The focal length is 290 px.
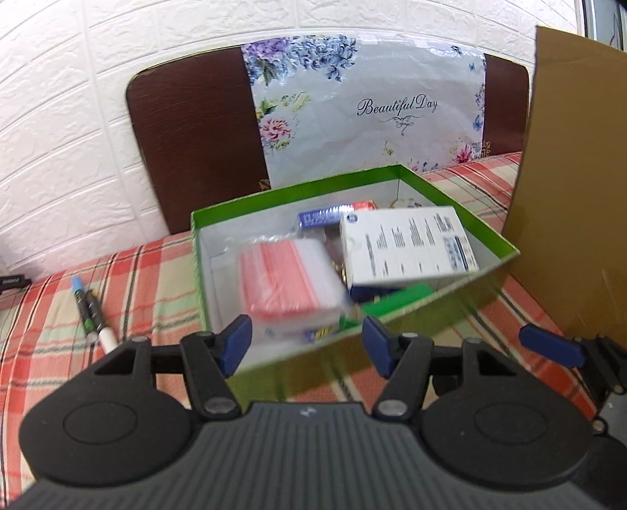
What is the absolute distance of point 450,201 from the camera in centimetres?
29.6

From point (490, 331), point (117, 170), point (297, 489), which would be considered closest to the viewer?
point (297, 489)

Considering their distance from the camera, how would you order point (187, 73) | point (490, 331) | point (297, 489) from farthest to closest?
1. point (187, 73)
2. point (490, 331)
3. point (297, 489)

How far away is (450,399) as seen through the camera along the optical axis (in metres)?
0.06

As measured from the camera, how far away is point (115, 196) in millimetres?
366

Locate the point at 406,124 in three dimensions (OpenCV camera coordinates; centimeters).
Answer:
(17.2, -21.8, 44.0)

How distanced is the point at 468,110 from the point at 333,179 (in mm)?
368

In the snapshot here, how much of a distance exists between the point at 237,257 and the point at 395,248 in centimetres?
14.1

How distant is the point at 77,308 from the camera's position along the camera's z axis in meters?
0.30

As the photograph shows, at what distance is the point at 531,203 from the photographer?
0.23 m

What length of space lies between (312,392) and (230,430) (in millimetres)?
177

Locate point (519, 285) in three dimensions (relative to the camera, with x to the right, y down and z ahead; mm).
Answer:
(244, 36, 267)

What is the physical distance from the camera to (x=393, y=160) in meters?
0.48

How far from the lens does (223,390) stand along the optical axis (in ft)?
0.22

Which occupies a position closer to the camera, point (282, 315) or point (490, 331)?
point (282, 315)

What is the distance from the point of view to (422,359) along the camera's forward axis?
0.08 m

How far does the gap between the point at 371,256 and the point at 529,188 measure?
0.606ft

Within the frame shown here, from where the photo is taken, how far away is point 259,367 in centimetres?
16.6

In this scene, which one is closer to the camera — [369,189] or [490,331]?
[490,331]

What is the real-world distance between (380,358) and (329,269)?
0.15 m

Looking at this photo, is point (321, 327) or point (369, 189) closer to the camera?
point (321, 327)

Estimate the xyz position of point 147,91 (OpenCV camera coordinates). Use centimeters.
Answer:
(-20.3, -20.8, 29.5)

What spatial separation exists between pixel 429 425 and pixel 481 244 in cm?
26.7
